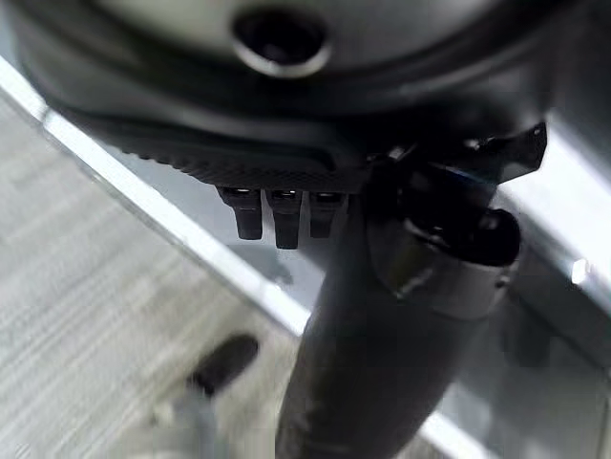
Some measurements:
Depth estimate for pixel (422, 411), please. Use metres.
Depth: 0.071 m.
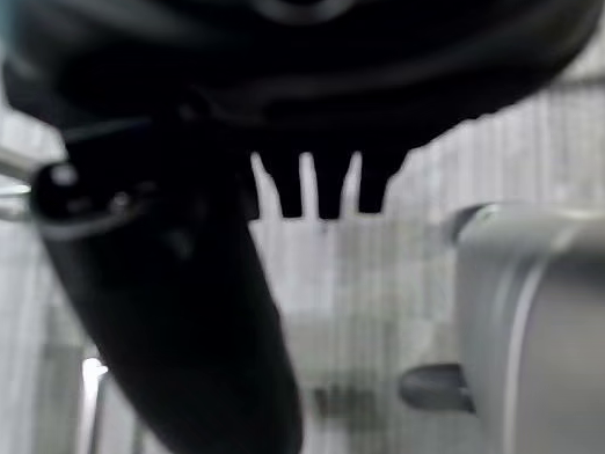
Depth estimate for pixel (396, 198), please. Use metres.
Depth: 0.579 m.
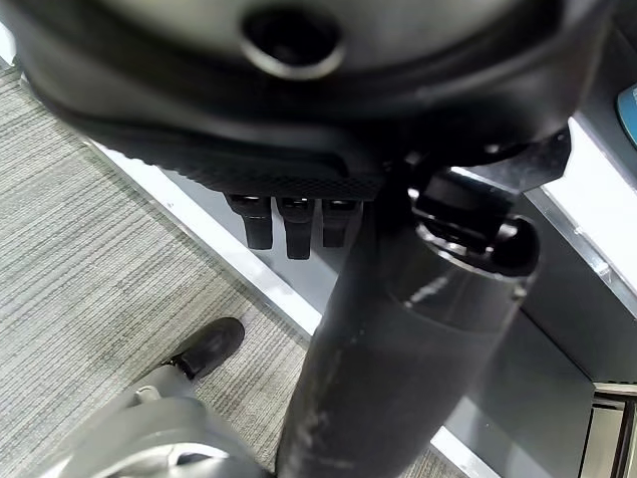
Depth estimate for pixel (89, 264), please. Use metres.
Depth: 0.525 m.
